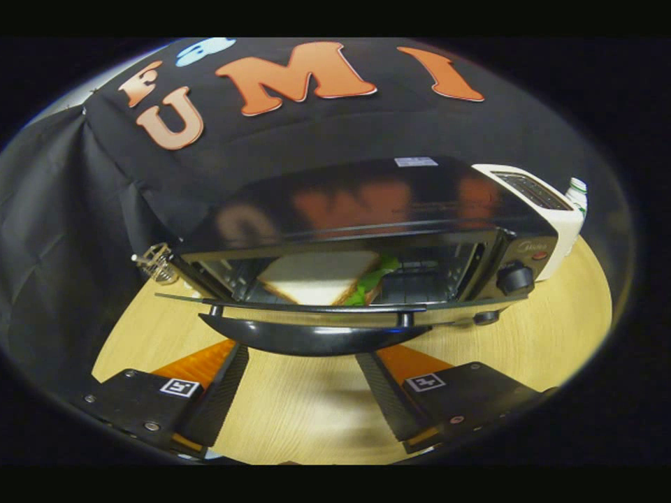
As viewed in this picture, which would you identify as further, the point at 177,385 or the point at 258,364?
the point at 258,364

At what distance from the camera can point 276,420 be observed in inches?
8.13

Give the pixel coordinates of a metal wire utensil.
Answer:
(156, 263)

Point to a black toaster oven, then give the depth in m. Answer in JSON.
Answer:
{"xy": [377, 202], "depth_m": 0.213}

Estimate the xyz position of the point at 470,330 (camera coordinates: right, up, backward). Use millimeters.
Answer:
(181, -113, -245)

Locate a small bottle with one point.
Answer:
(576,190)

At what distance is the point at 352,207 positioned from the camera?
21.5 centimetres

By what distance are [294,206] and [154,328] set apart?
1.565 ft

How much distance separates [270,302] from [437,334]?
237 mm

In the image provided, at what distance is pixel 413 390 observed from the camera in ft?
0.227

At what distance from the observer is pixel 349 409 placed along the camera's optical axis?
209 millimetres

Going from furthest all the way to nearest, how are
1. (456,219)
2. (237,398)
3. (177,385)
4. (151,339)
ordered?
(151,339)
(237,398)
(456,219)
(177,385)

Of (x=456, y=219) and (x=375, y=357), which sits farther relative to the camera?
(x=456, y=219)

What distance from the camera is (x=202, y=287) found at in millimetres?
253

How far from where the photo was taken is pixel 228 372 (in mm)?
91

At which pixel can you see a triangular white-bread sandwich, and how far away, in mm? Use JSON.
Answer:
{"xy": [317, 275], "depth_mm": 264}

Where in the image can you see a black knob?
(516, 278)

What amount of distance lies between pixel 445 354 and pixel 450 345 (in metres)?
0.015

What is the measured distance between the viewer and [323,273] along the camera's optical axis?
0.866 ft

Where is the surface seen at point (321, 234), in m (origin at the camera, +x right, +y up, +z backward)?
(-0.011, 0.016, -0.182)

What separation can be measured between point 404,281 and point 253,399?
282 millimetres

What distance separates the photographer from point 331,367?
0.256m

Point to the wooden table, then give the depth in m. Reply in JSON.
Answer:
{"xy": [300, 419], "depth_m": 0.206}
